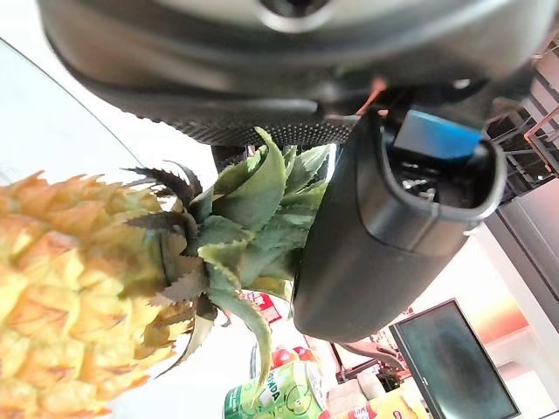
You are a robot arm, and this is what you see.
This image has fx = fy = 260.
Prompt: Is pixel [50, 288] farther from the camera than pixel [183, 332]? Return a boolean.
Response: False

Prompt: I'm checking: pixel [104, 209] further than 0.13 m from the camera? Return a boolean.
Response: False

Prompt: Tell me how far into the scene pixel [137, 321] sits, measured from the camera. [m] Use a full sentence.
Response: In camera coordinates, pixel [137, 321] has a depth of 0.083 m.

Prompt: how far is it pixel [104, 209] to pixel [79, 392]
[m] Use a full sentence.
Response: The 3D distance between pixel [104, 209] and pixel [79, 392] comes to 0.056 m.

